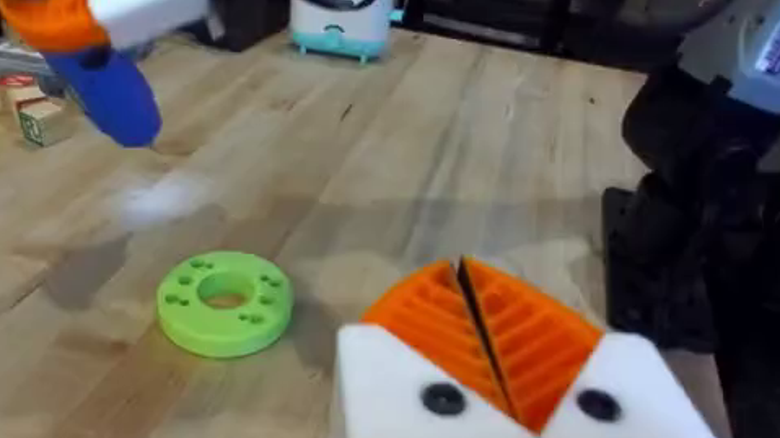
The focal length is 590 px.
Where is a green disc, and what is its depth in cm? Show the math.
Pixel: (223, 293)
Opposite edges: (158, 304), (292, 304)
Size in the image = 292 - 158 = 134 px
True size ≈ 8.5 cm
Depth = focal length · true size / size in the image = 590 · 8.5 / 134 = 37.4 cm
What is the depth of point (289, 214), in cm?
50.0
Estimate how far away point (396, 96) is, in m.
0.72
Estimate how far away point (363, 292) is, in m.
0.43
